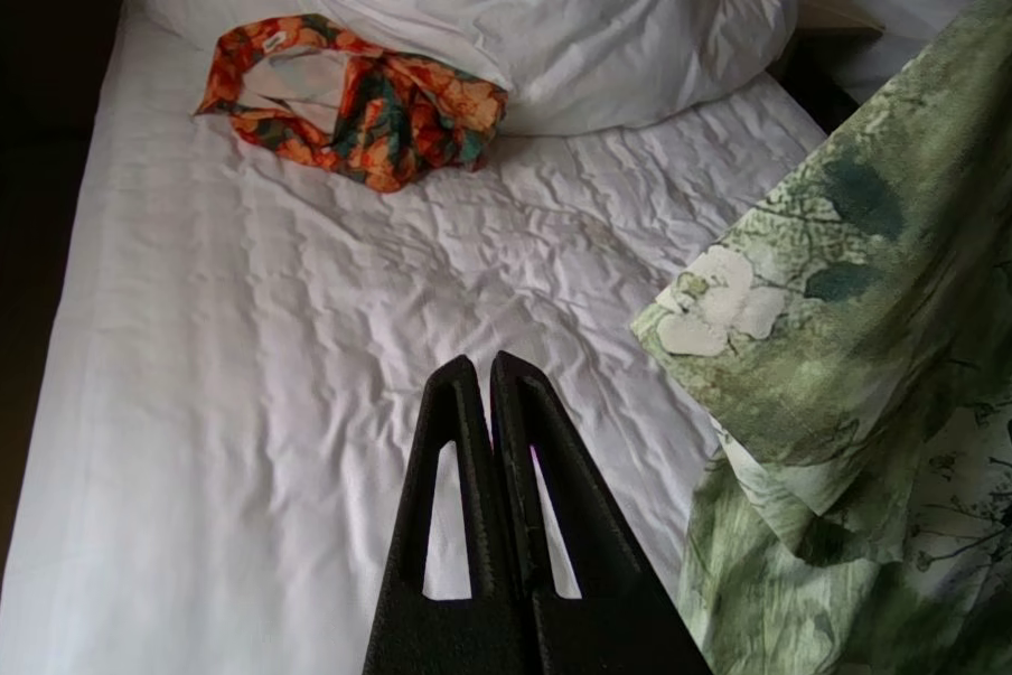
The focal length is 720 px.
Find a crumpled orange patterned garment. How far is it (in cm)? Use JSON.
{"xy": [356, 95], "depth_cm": 97.9}
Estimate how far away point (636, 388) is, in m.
0.798
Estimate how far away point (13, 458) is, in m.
1.376
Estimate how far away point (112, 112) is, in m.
1.102
